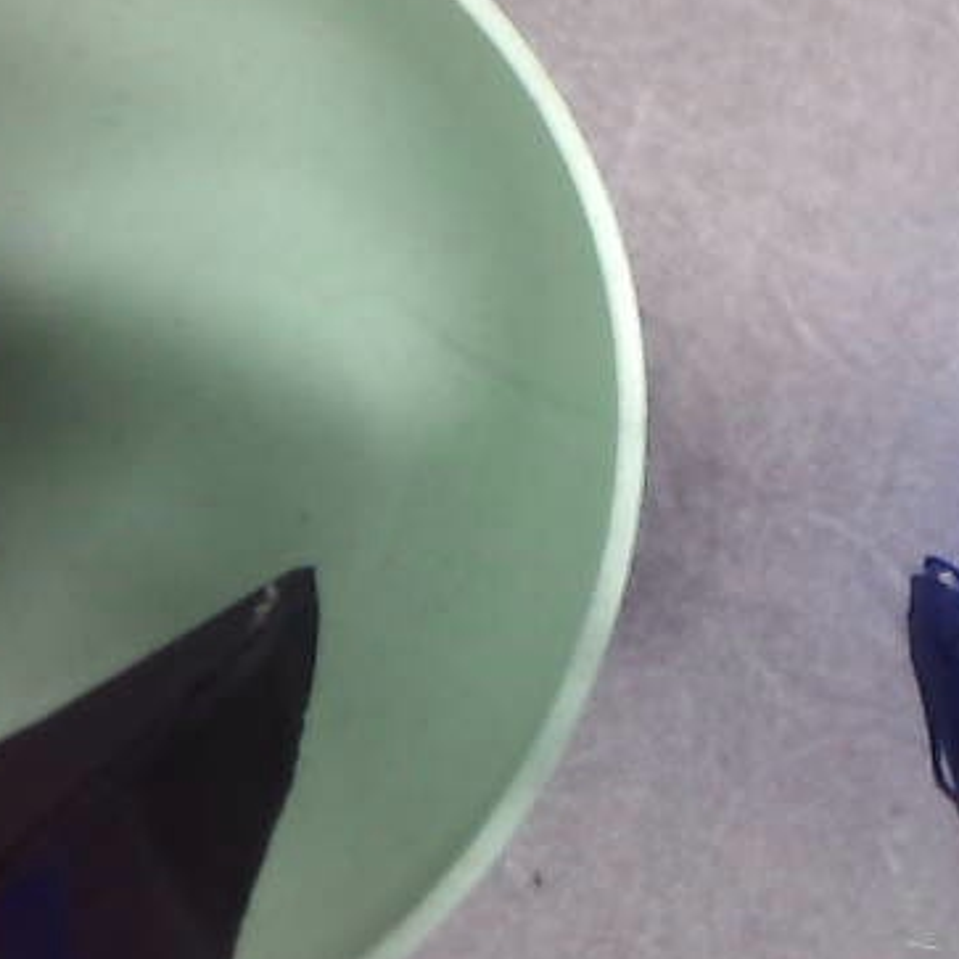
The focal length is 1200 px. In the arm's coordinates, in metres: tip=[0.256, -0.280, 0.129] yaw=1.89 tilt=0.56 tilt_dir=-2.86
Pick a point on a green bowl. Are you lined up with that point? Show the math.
Green bowl: pixel (194, 265)
Spot straight below the gripper: (614, 602)
Gap right in the picture ≈ -0.073 m
Gap up in the picture ≈ 0.060 m
Picture right, in the arm's axes = (cos(yaw), sin(yaw)) = (cos(1.89), sin(1.89)) = (-0.314, 0.949)
Picture up, in the arm's axes = (-sin(yaw), cos(yaw)) = (-0.949, -0.314)
Move = gap right · picture right + gap up · picture up = -0.073 · (-0.314, 0.949) + 0.060 · (-0.949, -0.314) = (-0.034, -0.088) m
New position = tip + move = (0.256, -0.280) + (-0.034, -0.088) = (0.222, -0.368) m
Length of the move = √((-0.034)² + (-0.088)²) = 0.094 m
Lined up (within 0.02 m)? 0.094 ≥ 0.02, so no
